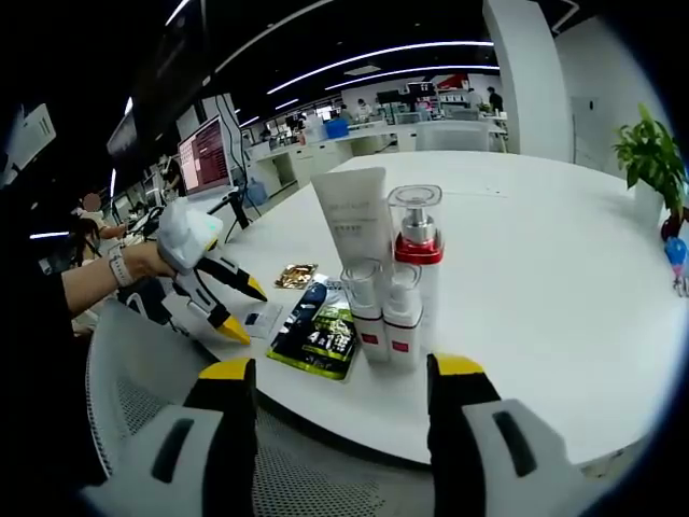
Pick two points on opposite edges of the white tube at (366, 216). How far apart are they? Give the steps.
Physical span ≈ 5.1 cm
Opposite edges: (326, 222), (390, 214)
Span in pixels = sqrt((390 - 326)^2 + (222 - 214)^2) = 64 px
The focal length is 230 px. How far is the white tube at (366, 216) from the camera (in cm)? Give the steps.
Depth = focal length * physical span / span in pixels = 230 * 5.1 / 64 = 18.3 cm
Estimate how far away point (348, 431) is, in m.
0.166
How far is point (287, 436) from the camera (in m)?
0.183
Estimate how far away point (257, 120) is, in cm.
475.1
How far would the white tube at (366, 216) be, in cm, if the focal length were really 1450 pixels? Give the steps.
Depth = focal length * physical span / span in pixels = 1450 * 5.1 / 64 = 115.5 cm
